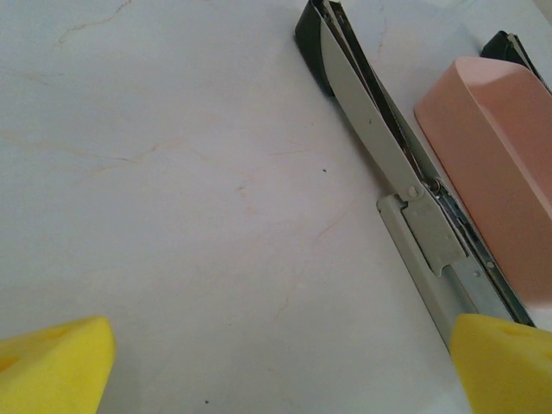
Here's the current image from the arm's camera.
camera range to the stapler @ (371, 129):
0.194 metres
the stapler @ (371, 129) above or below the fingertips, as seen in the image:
Above
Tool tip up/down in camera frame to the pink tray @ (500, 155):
Up
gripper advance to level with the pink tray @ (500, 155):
0.129 metres
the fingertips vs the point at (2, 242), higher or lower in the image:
Lower
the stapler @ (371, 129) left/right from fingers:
0.052 metres right
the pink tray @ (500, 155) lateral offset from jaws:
0.134 metres right
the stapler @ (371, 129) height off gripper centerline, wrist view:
0.028 metres up
